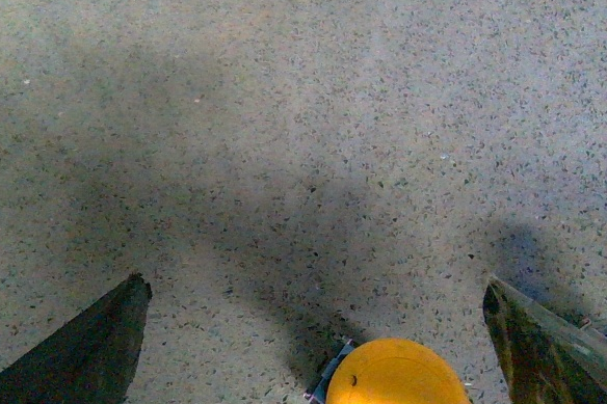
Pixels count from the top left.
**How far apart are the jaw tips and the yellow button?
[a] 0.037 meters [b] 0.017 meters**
a

